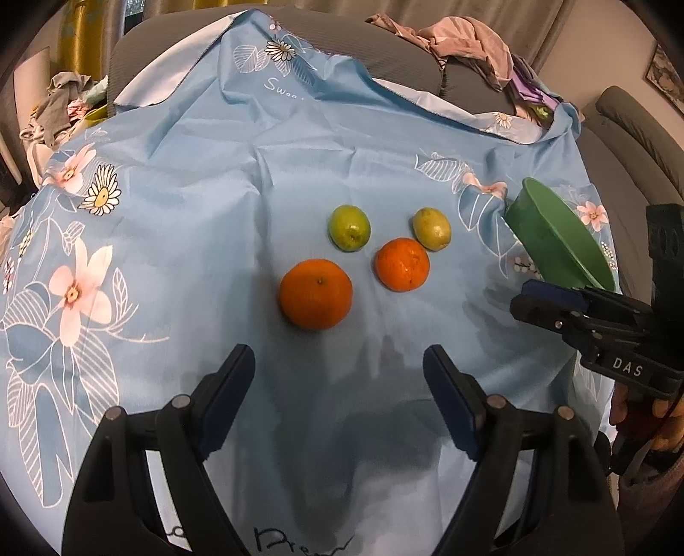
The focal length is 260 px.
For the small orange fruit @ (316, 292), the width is 2 inches.
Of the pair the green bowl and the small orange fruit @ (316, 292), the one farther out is the green bowl.
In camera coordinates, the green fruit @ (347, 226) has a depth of 8 inches.
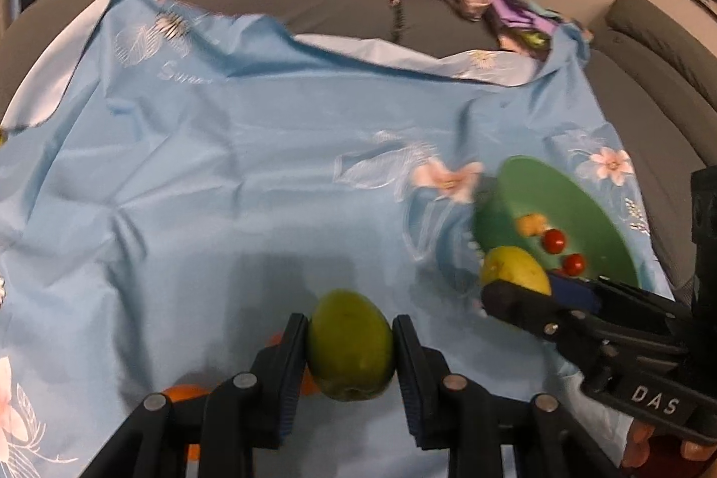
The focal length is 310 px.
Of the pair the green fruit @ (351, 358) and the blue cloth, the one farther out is the blue cloth.
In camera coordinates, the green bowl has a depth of 12 inches.
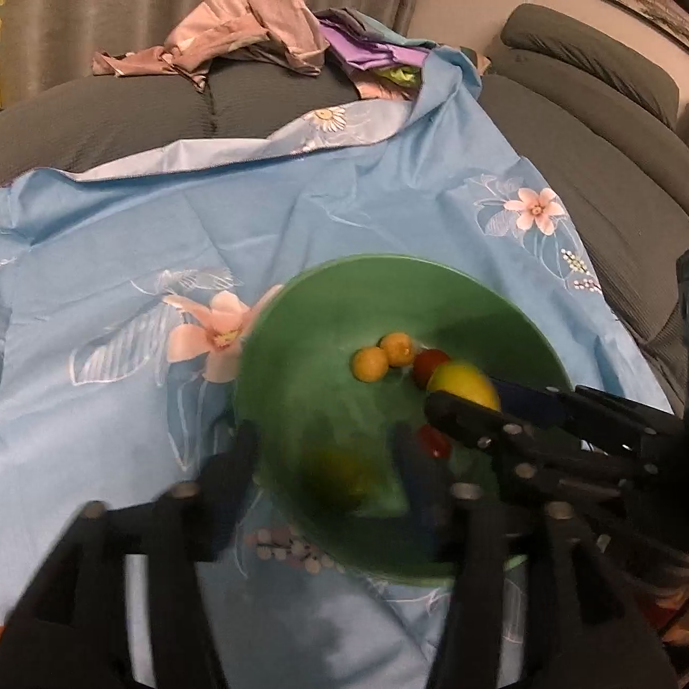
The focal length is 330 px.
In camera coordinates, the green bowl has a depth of 8 inches.
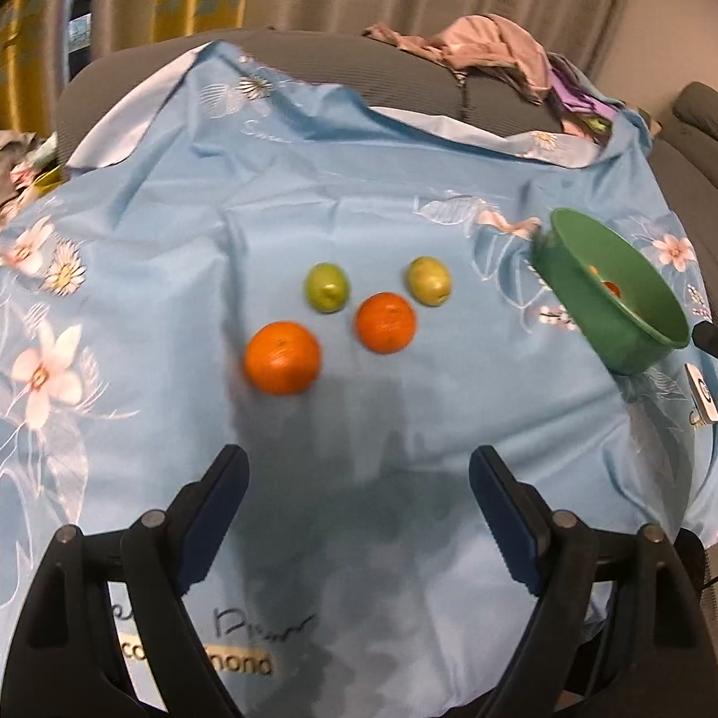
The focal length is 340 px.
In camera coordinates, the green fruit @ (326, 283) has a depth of 9 inches.
